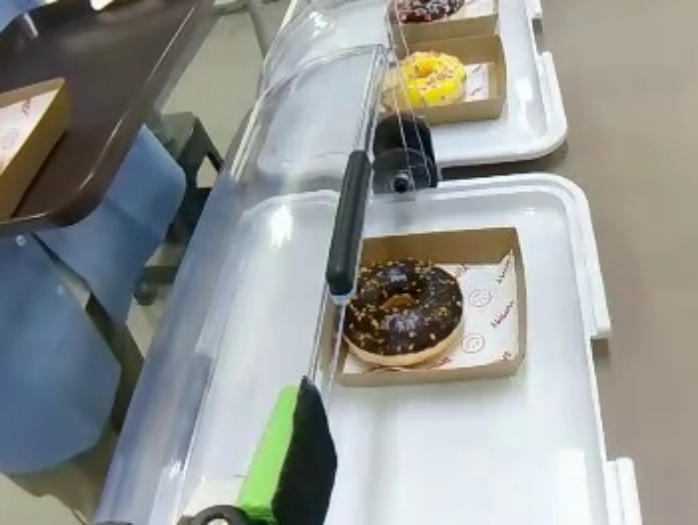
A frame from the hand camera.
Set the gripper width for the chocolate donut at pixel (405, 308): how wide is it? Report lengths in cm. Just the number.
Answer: 8.2
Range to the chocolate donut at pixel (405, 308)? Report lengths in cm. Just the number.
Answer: 51.6
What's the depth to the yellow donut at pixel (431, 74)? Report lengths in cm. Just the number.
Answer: 75.7
